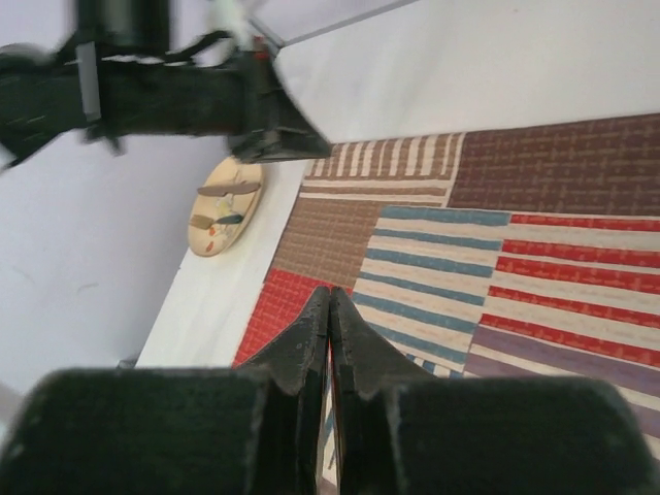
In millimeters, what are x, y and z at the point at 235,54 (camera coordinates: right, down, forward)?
(-85, -167, 347)

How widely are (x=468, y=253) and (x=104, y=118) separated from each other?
1.047ft

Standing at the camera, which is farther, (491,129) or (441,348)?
(491,129)

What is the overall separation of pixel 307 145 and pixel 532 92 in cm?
22.6

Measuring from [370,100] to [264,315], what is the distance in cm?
32.8

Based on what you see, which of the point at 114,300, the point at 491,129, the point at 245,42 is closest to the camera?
the point at 245,42

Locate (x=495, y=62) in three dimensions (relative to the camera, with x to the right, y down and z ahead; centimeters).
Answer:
(17.7, -20.2, 43.6)

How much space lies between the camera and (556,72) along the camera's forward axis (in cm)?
38.1

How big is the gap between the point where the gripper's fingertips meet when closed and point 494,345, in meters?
0.23

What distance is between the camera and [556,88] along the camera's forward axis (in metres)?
0.38

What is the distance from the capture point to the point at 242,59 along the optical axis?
0.34m

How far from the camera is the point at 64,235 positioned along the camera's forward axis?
690mm

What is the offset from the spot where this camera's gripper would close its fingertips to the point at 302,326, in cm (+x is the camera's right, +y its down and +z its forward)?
(-0.6, 0.3, -4.7)

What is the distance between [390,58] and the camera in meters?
0.57

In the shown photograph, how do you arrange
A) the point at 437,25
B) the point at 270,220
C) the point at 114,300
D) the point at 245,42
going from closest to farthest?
the point at 245,42 → the point at 437,25 → the point at 270,220 → the point at 114,300

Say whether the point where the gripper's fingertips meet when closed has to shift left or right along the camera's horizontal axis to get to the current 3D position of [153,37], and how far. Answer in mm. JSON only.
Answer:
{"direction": "left", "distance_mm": 127}

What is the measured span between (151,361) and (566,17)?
2.511ft

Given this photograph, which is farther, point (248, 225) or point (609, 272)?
point (248, 225)

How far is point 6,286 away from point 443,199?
0.70m

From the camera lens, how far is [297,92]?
2.332 ft

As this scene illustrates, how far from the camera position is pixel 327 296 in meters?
0.13

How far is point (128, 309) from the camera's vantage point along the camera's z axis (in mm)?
781

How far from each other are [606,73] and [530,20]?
0.402ft

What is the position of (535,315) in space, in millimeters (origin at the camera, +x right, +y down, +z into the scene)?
(159, 53, 314)

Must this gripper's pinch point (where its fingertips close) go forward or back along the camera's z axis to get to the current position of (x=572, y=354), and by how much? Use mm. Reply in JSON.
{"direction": "forward", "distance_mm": 137}

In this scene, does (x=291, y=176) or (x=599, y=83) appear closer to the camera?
(x=599, y=83)

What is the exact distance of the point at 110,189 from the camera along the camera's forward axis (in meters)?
0.72
